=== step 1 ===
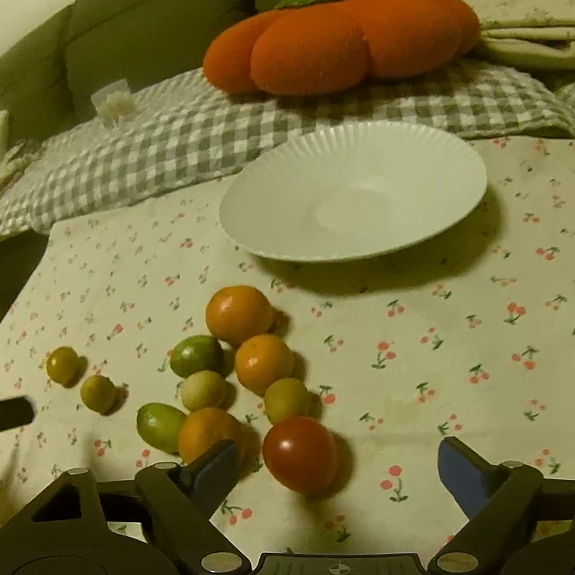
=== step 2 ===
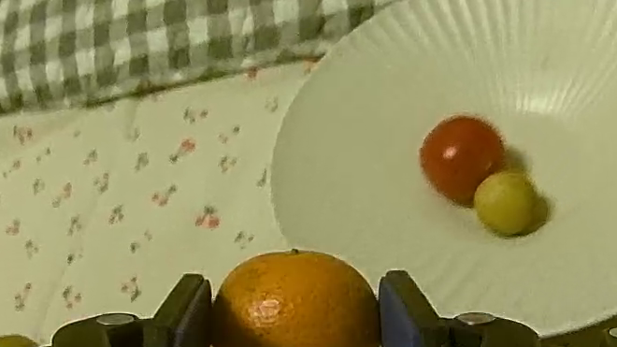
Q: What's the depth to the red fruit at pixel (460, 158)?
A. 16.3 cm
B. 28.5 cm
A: B
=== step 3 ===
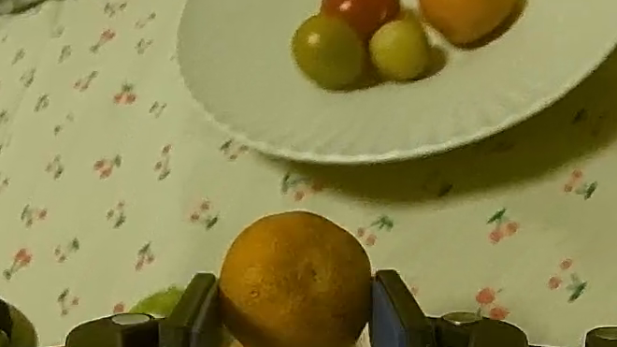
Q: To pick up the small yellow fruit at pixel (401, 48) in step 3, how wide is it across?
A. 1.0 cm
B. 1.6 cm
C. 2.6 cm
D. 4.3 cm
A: C
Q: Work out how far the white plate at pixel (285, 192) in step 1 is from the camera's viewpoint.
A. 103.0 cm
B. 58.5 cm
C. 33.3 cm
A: C
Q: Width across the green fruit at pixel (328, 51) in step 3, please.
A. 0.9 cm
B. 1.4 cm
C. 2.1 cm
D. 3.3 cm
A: D
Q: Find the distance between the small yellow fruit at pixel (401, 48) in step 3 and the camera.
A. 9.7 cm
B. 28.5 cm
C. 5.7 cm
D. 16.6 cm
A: B
